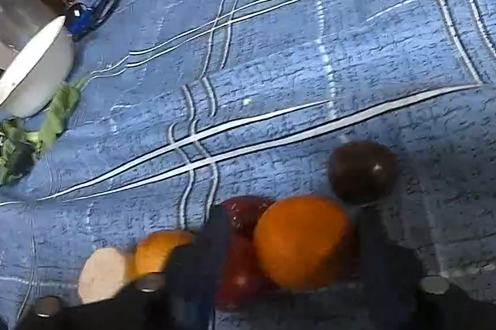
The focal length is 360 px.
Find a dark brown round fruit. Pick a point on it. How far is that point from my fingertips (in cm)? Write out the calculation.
Where the fingertips would meet: pixel (293, 226), depth: about 12.9 cm
Dark brown round fruit: pixel (361, 171), depth: about 13.0 cm
Forward = object depth - fingertip depth = 13.0 - 12.9 = 0.1 cm
Right of the fingertips: about 2.5 cm
Down from the fingertips: about -2.0 cm
Straight-line distance = sqrt(forward^2 + right^2 + down^2) = sqrt(0.1^2 + 2.5^2 + (-2.0)^2) = 3.2 cm
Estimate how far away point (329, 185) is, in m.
0.15
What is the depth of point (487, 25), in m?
0.16
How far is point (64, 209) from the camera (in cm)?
20.6
